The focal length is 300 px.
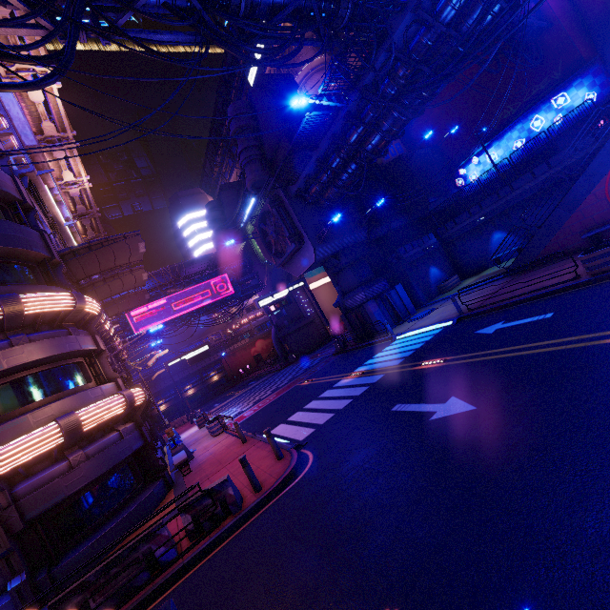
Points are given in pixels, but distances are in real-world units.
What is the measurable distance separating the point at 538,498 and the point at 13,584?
13.4m

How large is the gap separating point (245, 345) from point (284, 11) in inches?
2165

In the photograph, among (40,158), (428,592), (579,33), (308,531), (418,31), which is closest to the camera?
(428,592)

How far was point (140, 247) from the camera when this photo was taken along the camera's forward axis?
18.9m

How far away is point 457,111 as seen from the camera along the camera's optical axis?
97.4 ft

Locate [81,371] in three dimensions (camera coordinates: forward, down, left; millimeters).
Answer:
(13047, 2834, 9561)

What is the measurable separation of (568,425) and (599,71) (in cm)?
2917

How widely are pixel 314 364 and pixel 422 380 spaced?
18283 mm

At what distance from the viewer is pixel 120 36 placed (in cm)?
879

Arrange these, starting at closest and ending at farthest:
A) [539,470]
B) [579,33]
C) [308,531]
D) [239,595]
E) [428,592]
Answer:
1. [428,592]
2. [539,470]
3. [239,595]
4. [308,531]
5. [579,33]

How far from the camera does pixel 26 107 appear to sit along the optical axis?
64.1 feet

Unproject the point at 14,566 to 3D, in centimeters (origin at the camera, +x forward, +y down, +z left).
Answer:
(882, 757, 839)

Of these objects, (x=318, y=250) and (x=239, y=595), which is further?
(x=318, y=250)

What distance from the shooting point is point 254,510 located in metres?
8.03

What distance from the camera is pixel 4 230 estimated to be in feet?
39.8

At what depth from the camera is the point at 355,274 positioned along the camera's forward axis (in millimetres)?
24219

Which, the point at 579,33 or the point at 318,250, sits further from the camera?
the point at 579,33

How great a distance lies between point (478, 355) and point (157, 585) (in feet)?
35.5

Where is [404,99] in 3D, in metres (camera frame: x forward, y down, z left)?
(15.25, -10.27, -4.98)

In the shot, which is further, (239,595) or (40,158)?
(40,158)

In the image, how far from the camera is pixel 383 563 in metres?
4.60

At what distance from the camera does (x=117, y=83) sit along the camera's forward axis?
7150 cm

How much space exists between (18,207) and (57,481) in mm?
11925
